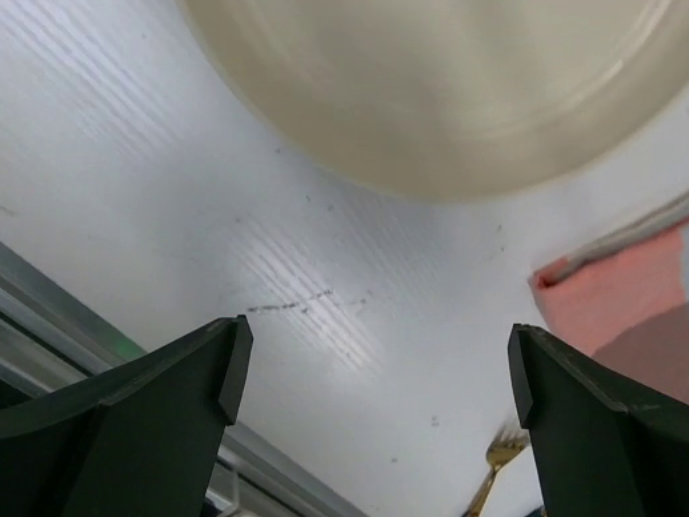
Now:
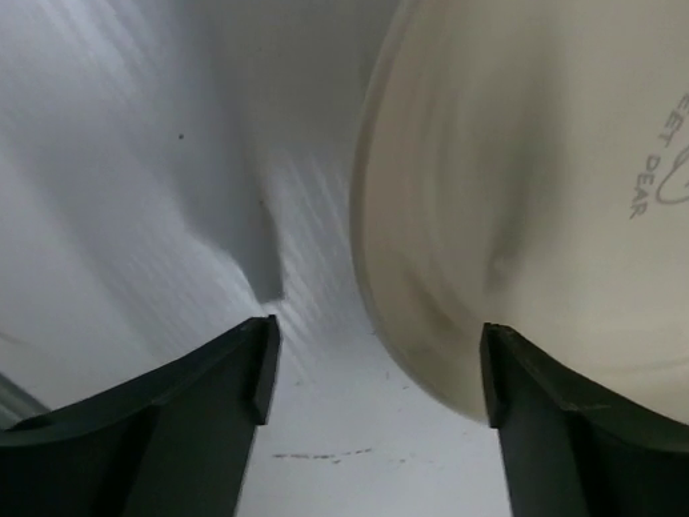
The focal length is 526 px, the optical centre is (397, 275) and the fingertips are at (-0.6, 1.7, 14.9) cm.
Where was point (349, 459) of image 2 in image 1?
[314, 305]
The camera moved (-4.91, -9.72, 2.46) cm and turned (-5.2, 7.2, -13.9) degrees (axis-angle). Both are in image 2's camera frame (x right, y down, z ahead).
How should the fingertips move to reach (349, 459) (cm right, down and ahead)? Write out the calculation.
Same point in image 1: (314, 305)
Lens distortion: small
Corrected for the turn = (314, 305) rotated by (5.2, -7.2, 13.9) degrees = (246, 228)
Shift in y = 228 - 459 = -231 px
Pixels from centre = 228 - 275 = -47 px
Depth = (focal length * move down - pixels from centre * move ahead) / shift = (526 * (-9.72) - (-47) * 2.46) / (-231) = (-5112.72 - (-115.62)) / (-231) = -4997.1 / (-231) = 21.6 cm
Right of the camera = (x - centre x) * depth / focal length = (349 - 397) * 21.6 / 526 = -2.0 cm
Down from the camera = (y - centre y) * depth / focal length = (459 - 275) * 21.6 / 526 = 7.6 cm
From the fingertips = (right, down, depth) - fingertips = (-2.0, 7.6, 21.6) - (-0.6, 1.7, 14.9) = (-1.4, 5.9, 6.7) cm
Would closing now pinch that exact spot? no
